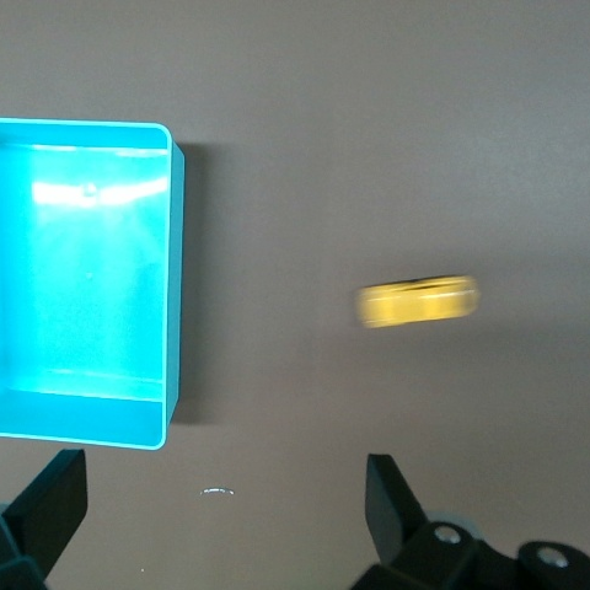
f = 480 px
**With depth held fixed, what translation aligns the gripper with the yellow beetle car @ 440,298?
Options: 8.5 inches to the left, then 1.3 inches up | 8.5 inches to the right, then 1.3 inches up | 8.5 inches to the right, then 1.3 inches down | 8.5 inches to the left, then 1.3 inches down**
8.5 inches to the right, then 1.3 inches up

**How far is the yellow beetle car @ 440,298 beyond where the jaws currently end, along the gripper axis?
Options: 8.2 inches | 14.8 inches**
14.8 inches

